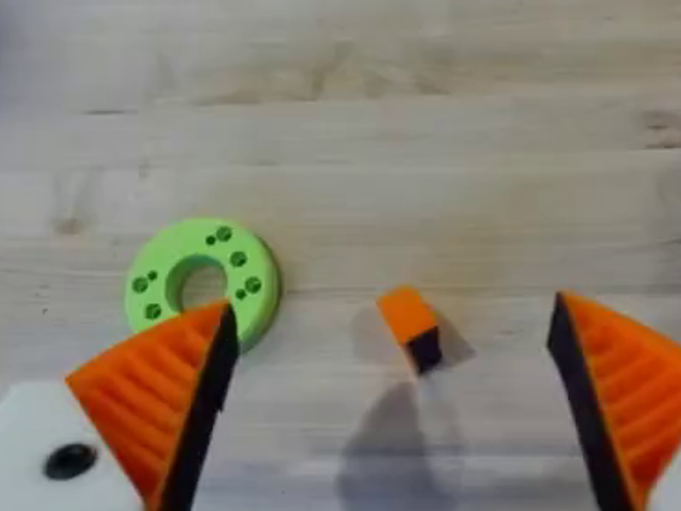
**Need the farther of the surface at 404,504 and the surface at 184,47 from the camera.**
surface at 184,47

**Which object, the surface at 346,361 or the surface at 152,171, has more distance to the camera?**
surface at 152,171

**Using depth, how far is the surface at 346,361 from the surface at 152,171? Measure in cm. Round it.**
18

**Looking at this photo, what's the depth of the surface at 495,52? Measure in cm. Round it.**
44

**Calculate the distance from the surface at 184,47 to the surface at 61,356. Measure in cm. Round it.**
23

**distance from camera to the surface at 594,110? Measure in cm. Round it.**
42

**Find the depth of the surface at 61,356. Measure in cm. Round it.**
42

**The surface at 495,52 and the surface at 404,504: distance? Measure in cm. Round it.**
29

